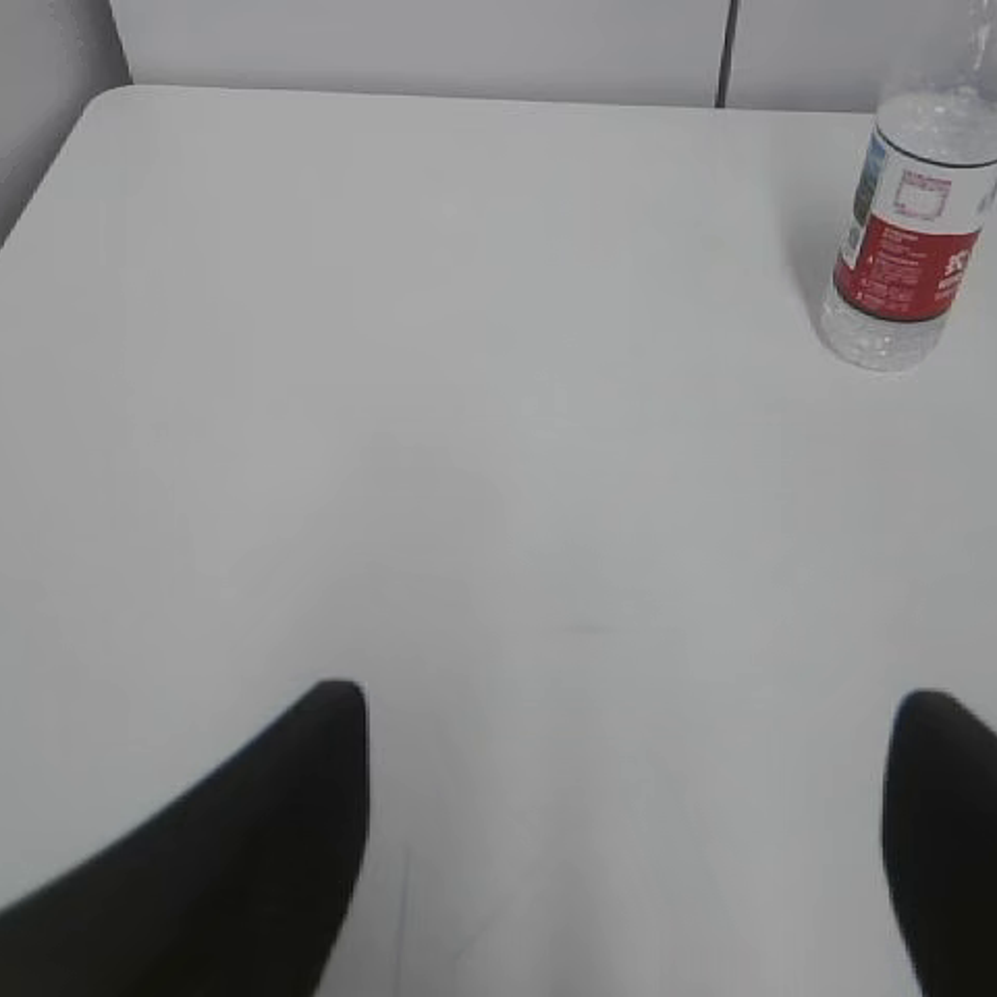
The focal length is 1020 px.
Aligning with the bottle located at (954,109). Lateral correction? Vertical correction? Right by 13 centimetres, then up by 6 centimetres.
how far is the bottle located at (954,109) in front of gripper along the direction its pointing About 34 centimetres.
